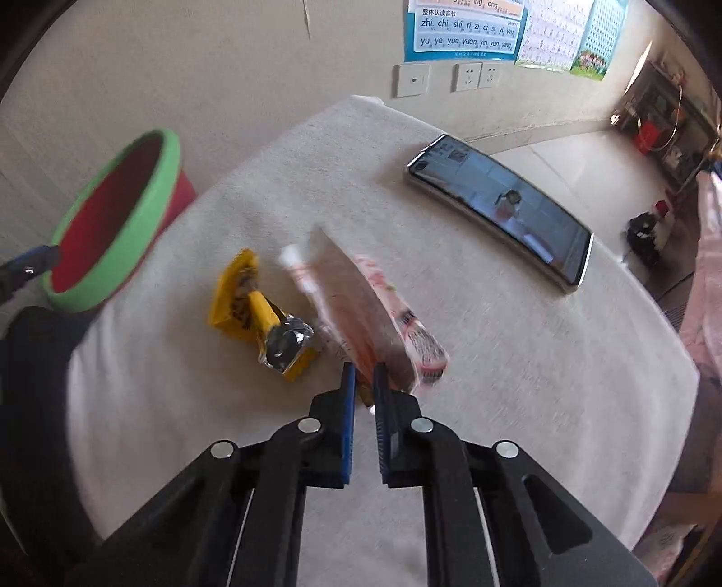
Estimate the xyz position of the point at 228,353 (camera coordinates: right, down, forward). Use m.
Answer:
(-0.078, 0.028, 0.146)

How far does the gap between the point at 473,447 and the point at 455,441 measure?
0.011 meters

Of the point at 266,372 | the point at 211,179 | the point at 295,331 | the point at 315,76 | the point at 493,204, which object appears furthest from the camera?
the point at 211,179

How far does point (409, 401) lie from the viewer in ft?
0.302

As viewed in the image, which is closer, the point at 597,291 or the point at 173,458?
the point at 173,458

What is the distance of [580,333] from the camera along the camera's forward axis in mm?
140

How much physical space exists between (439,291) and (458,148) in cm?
12.5

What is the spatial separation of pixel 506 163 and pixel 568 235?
871 mm

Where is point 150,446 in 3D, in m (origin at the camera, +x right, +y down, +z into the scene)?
(-0.139, 0.093, 0.125)

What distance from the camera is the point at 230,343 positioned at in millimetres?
149

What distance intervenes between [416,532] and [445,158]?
0.244 metres

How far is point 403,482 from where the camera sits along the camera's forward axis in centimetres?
6.5

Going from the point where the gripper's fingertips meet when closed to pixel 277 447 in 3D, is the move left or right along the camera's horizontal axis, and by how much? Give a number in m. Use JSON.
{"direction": "left", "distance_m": 0.024}

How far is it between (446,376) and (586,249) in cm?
14.5

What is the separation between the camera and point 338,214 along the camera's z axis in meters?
0.177

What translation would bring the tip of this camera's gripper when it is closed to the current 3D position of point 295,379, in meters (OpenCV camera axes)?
(-0.036, 0.003, 0.011)

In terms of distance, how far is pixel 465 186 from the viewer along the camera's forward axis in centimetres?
17.2

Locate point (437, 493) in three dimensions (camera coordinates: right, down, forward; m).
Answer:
(0.017, 0.043, 0.051)

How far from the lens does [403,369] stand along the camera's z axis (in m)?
0.111

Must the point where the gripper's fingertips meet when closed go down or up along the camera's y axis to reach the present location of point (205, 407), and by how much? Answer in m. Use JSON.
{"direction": "down", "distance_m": 0.023}

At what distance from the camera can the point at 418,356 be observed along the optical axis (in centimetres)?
11.2

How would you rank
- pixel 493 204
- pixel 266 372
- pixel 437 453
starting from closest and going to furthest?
pixel 437 453
pixel 266 372
pixel 493 204

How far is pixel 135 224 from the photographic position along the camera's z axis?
0.175 meters

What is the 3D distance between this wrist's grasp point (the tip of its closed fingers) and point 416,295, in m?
0.057

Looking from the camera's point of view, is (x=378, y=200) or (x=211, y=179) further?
(x=211, y=179)

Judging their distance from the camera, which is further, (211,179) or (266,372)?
(211,179)

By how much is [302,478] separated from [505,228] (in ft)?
0.579
